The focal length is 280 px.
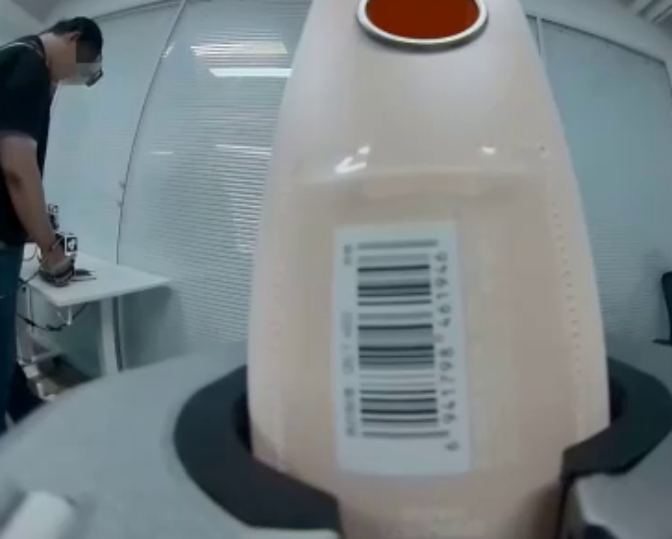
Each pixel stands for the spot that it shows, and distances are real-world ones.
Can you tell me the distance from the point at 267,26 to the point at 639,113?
229.8 centimetres

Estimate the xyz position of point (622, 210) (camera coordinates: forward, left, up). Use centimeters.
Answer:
(94.5, -148.2, 22.1)

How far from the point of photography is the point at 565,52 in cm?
87.5

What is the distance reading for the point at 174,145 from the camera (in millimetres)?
1359

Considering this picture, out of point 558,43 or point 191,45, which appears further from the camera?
point 191,45

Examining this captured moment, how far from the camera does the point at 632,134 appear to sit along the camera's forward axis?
85.6cm

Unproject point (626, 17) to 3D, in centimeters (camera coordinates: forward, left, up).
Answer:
(67.7, -188.9, 165.8)

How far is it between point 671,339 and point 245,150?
7.717ft

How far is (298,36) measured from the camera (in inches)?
46.37

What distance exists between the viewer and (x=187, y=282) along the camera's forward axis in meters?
1.420

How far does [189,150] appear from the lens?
1344mm

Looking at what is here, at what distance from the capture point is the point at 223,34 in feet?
4.141

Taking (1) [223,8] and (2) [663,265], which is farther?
(1) [223,8]

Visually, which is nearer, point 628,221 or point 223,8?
point 628,221

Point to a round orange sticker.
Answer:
[419,8]

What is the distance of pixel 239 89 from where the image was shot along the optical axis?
126.4 cm

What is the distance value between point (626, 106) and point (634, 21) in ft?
2.818

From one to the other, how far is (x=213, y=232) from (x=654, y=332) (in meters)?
2.454
